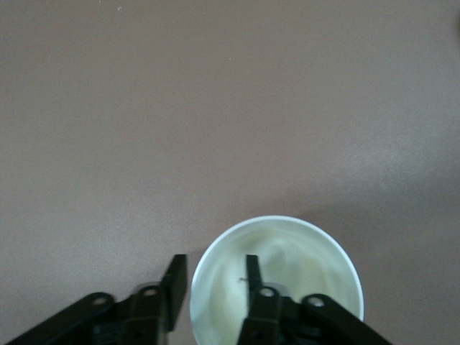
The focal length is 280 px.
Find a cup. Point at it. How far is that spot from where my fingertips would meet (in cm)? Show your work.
Where the fingertips would meet: at (214, 280), depth: about 16.4 cm
Cup: at (302, 261), depth: about 18.4 cm
Ahead = object depth - fingertip depth = 18.4 - 16.4 = 2.0 cm
Right of the fingertips: about 5.7 cm
Down from the fingertips: about -0.5 cm
Straight-line distance = sqrt(ahead^2 + right^2 + down^2) = sqrt(2.0^2 + 5.7^2 + (-0.5)^2) = 6.1 cm
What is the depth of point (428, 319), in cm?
19.2
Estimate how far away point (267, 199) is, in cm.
21.5
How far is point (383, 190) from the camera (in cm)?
21.0
